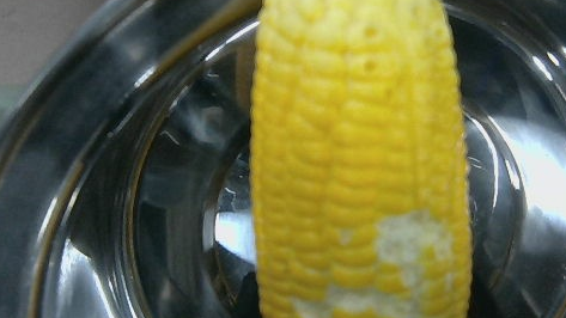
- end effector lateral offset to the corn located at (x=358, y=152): Left: 0.5 cm.
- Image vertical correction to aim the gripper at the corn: Up.
